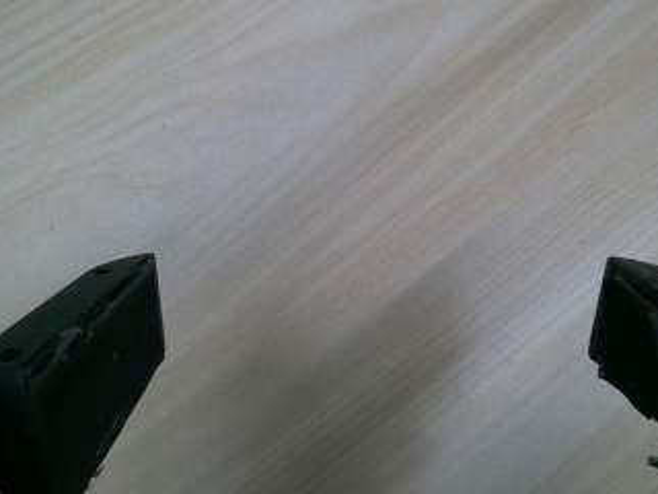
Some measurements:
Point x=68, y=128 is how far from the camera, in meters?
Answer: 0.139 meters
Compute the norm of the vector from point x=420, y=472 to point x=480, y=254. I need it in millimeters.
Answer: 67 millimeters
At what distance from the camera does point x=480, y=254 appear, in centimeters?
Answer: 13.7 centimeters
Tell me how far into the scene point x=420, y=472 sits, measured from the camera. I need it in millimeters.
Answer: 128 millimeters
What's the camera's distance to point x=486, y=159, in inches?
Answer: 5.5 inches
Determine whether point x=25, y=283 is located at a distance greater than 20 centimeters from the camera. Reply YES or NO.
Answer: NO
